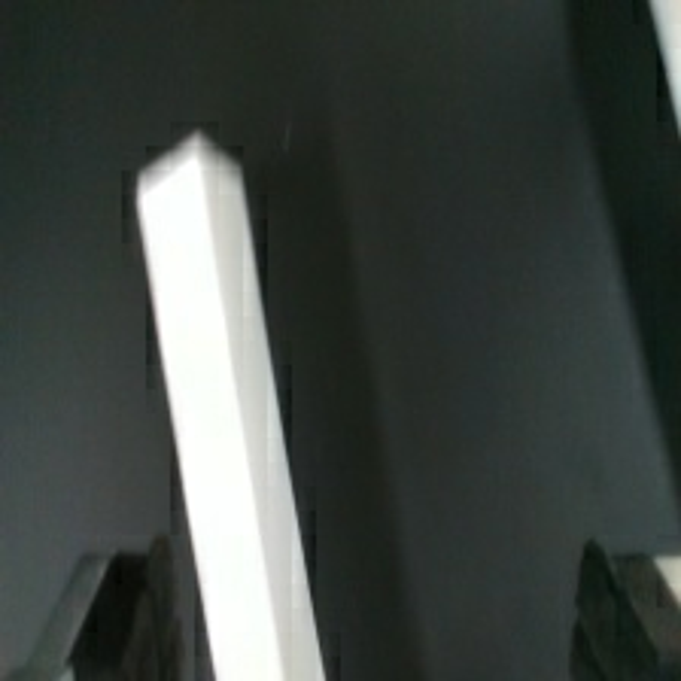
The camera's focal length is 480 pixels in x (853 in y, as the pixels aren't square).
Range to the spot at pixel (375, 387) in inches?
Around 6.3 inches.

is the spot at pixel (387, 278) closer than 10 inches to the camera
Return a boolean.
True

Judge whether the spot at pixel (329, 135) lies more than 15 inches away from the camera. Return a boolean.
False

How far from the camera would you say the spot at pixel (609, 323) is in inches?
It's about 5.8 inches away.

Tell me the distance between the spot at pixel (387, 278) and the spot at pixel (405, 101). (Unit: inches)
About 1.3 inches apart.

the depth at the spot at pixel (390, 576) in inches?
It's roughly 6.2 inches from the lens.

